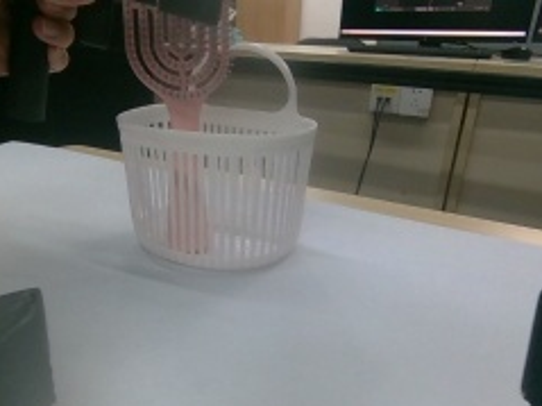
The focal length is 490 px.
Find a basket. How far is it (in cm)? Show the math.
Location: (223, 187)
Edge pixels: (125, 172), (312, 147)
Size in pixels = sqrt((312 - 125)**2 + (172 - 147)**2) = 189 px
Real size ~ 12.8 cm
Depth = focal length * real size / size in pixels = 490 * 12.8 / 189 = 33.2 cm
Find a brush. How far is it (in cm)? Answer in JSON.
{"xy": [180, 69], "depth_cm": 33.7}
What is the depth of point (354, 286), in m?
0.324
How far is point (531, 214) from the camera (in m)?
1.374
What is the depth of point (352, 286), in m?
0.324
